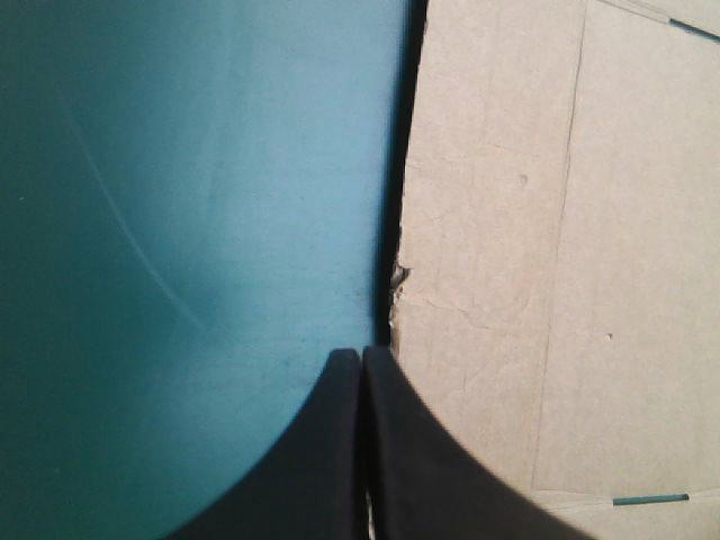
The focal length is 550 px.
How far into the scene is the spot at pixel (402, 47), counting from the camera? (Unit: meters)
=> 0.254 meters
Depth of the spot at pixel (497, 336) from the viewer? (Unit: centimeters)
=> 27.5 centimeters
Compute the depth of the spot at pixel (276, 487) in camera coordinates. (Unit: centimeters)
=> 6.9 centimeters
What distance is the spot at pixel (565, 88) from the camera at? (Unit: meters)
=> 0.286 meters
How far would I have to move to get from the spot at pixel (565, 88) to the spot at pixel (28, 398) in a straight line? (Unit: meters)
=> 0.276 meters
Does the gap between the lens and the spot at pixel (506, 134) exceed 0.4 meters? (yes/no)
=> no
